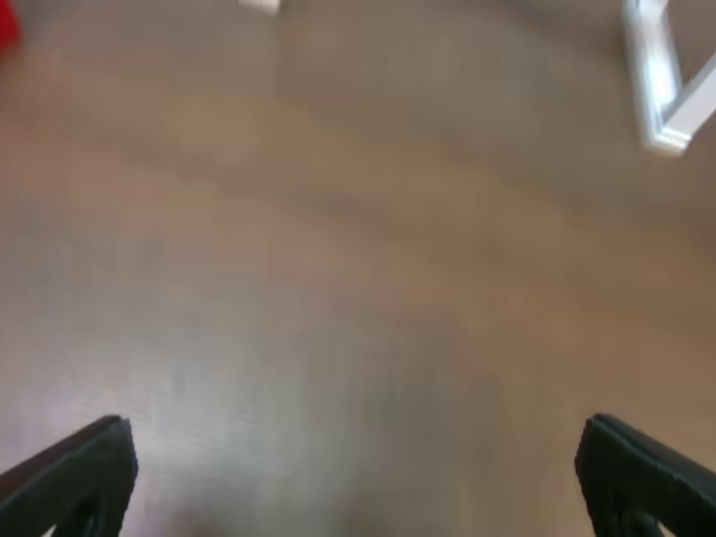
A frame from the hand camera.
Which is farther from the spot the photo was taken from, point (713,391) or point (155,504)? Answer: point (713,391)
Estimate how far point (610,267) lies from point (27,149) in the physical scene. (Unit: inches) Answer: 12.4
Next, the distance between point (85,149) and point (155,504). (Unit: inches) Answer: 6.6
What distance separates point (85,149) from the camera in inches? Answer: 9.3
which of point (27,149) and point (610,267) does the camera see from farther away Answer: point (610,267)
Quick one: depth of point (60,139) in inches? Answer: 9.3
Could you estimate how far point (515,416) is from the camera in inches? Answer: 9.0
